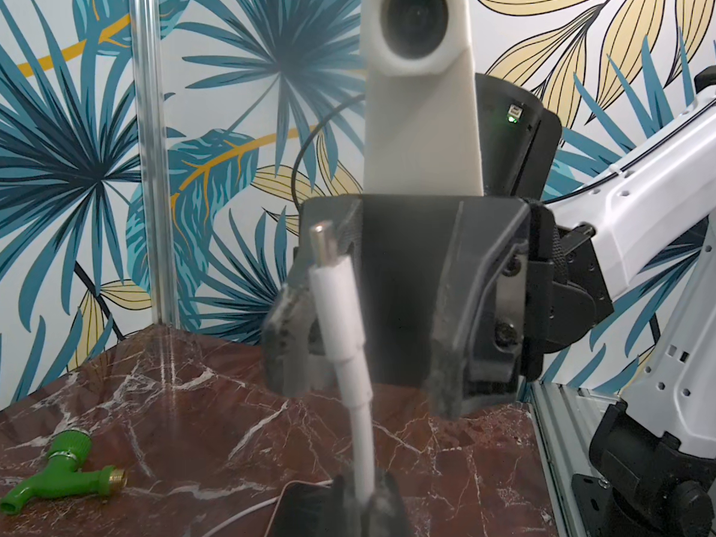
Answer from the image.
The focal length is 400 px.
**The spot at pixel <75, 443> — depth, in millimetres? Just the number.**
458

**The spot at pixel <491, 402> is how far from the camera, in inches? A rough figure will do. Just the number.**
5

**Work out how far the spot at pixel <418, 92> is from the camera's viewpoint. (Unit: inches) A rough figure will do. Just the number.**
6

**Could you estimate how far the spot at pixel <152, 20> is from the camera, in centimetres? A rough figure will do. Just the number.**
71

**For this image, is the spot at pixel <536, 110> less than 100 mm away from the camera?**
No.

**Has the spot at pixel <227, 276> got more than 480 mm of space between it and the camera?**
Yes.

